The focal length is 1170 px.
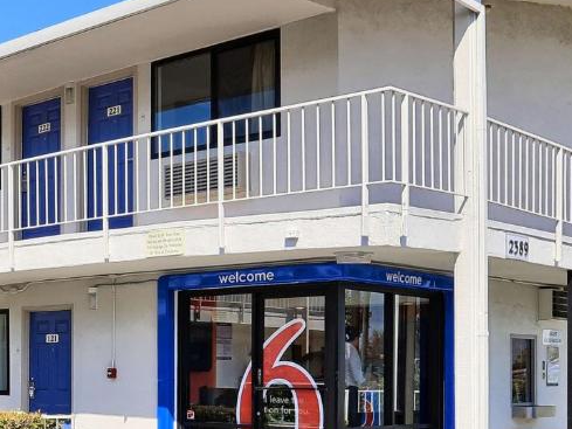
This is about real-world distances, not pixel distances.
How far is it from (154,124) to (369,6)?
336 centimetres

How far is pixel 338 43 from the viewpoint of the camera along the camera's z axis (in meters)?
13.1

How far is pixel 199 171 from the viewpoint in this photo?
1409cm

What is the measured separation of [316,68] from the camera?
1329cm

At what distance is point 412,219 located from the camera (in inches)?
440

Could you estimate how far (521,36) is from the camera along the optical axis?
14.9m

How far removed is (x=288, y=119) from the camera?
12021 mm

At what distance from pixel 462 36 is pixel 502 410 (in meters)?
5.31

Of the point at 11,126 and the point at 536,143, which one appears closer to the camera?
the point at 536,143

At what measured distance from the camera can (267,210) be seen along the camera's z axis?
537 inches

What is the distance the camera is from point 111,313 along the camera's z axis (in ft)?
49.8

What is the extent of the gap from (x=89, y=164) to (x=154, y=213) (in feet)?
5.09

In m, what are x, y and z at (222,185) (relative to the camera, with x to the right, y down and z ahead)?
(-0.67, -0.31, 12.47)

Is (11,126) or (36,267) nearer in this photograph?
(36,267)

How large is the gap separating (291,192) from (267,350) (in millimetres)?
2320

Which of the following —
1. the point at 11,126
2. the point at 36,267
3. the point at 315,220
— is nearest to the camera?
the point at 315,220

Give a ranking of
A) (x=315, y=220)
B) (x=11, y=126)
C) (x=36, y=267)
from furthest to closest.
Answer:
(x=11, y=126)
(x=36, y=267)
(x=315, y=220)

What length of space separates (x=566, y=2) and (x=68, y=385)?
8158 mm

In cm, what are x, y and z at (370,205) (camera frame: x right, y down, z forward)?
(80, -9, 1115)

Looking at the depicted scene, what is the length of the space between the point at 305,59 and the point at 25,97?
525 centimetres

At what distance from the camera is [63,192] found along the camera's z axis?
1538cm

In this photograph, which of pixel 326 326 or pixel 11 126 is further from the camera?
pixel 11 126

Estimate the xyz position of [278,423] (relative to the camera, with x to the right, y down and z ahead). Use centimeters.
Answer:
(-8, 234, 1309)
